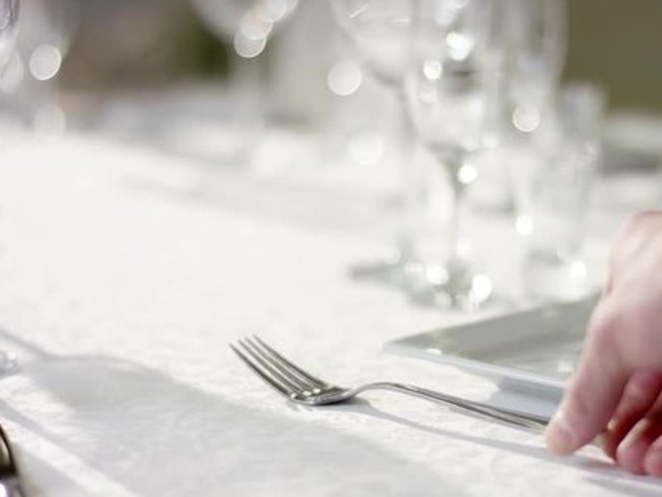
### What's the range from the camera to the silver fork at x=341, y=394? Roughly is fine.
I'd say 91 cm.

